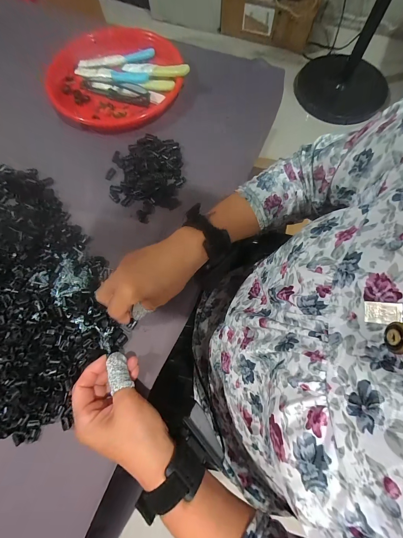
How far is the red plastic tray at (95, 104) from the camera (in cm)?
46.0
